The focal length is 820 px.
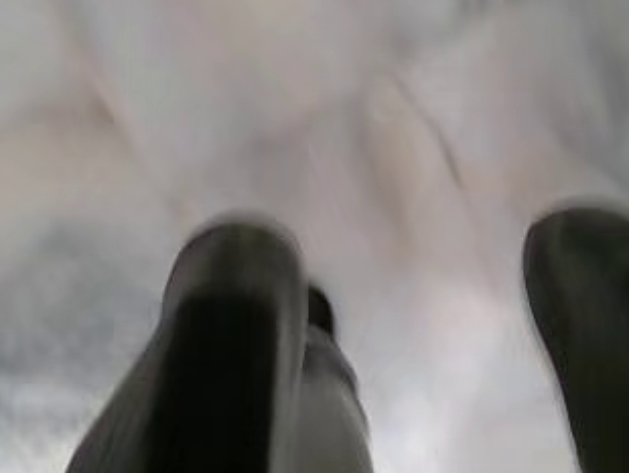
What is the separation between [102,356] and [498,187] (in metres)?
0.32

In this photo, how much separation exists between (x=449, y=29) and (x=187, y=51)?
7.88 inches

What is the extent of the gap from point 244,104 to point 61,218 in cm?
16.4

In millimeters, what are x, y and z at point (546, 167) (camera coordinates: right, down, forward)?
(176, -52, 618)

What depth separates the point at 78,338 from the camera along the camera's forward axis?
624 mm

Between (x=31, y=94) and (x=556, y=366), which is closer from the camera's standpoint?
(x=556, y=366)

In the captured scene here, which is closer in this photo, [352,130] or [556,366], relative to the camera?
[556,366]

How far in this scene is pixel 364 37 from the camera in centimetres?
62.1

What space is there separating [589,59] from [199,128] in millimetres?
300

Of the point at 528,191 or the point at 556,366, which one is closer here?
the point at 556,366

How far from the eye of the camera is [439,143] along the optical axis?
2.034 feet

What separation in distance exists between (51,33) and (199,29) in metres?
0.12

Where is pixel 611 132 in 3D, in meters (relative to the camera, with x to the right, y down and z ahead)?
(0.225, -0.078, 0.617)

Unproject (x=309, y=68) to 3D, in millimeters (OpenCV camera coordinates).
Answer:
(-3, -128, 622)

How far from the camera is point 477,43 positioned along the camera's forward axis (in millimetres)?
620

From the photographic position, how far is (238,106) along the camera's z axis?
2.047 feet

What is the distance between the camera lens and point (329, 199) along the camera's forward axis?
0.62 m

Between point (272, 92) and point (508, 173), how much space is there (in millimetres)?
188

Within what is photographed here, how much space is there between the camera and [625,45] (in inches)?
24.32

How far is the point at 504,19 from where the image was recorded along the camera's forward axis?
0.62 metres

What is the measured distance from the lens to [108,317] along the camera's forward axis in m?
0.62
